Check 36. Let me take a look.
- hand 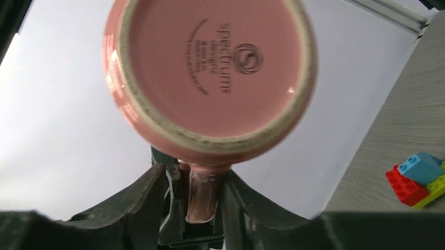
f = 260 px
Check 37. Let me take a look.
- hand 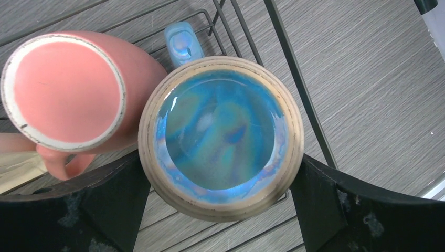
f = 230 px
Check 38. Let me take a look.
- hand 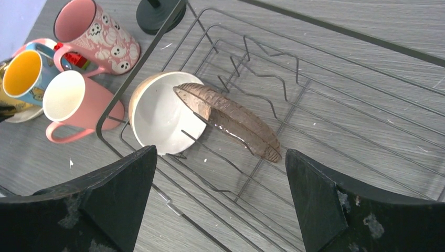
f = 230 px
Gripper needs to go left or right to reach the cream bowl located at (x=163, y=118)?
left
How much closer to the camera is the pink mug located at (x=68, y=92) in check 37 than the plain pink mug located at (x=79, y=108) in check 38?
0.221 m
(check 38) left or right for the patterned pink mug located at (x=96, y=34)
left
